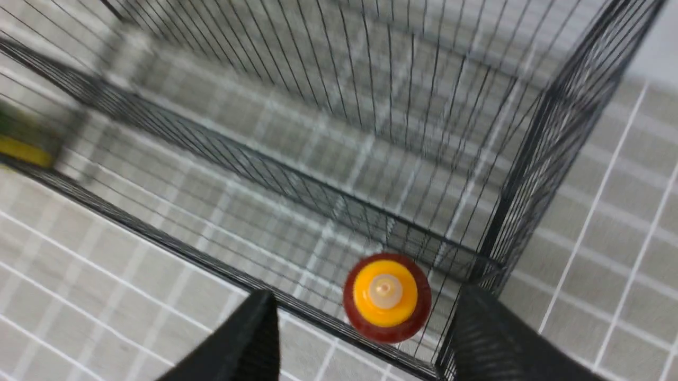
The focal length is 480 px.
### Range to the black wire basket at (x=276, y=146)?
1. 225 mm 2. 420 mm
2

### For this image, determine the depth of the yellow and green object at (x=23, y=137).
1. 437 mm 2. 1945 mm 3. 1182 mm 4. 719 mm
1

